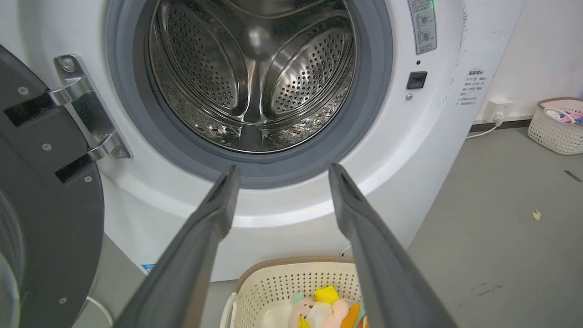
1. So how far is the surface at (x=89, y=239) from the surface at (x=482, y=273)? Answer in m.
0.843 m
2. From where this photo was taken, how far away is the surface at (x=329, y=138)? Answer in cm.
37.8 cm
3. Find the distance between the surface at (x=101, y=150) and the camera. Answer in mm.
285 mm
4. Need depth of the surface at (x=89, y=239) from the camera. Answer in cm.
28.7 cm
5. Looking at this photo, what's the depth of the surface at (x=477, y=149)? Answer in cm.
97.7 cm
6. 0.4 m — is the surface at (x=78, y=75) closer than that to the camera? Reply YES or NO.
YES
